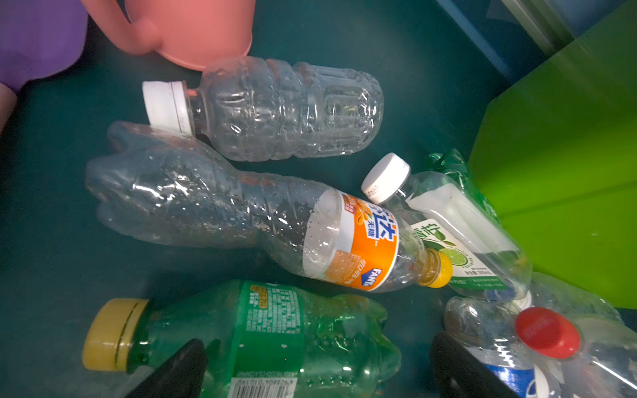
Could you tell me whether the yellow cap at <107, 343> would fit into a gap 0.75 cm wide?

No.

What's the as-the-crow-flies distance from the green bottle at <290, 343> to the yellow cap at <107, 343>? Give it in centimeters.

8.0 cm

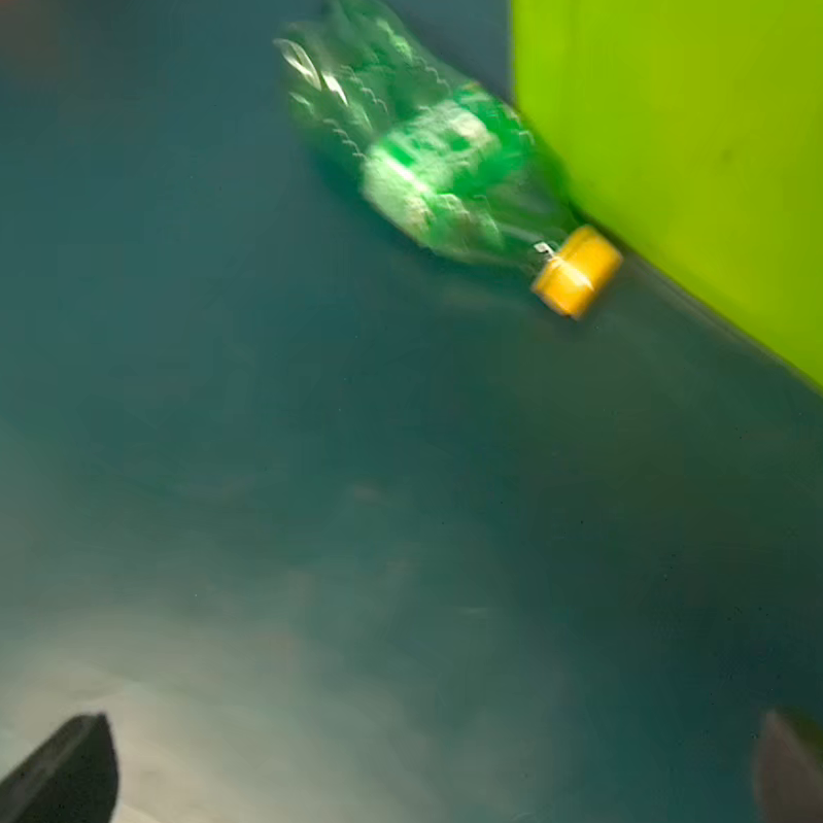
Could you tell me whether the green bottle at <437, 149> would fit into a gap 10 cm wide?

Yes.

